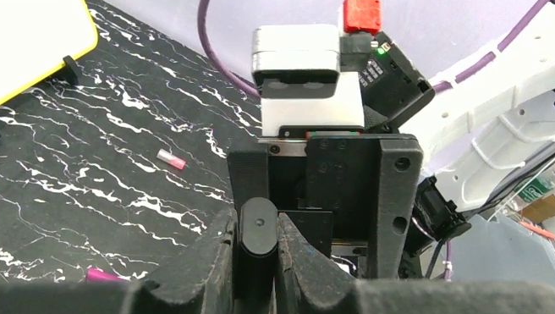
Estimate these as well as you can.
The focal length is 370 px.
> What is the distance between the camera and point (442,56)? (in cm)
71.9 centimeters
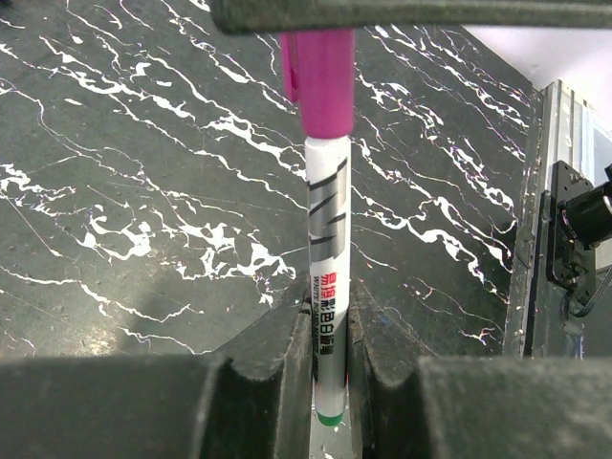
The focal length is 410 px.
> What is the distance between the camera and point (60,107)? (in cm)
30.2 centimeters
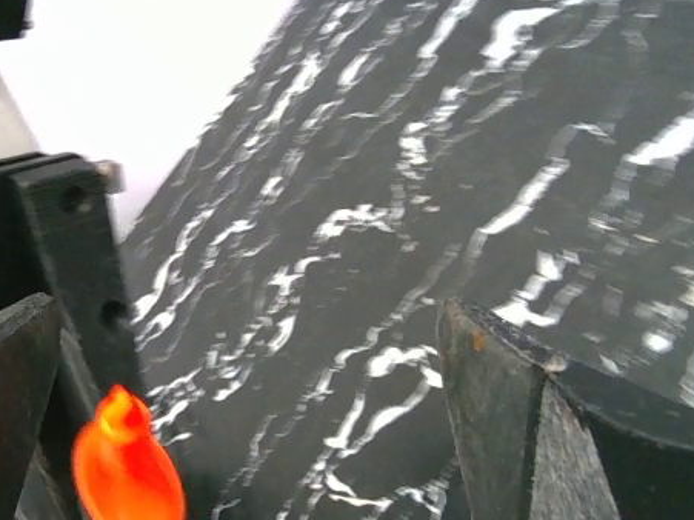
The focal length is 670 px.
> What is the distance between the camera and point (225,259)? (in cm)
49.1 centimeters
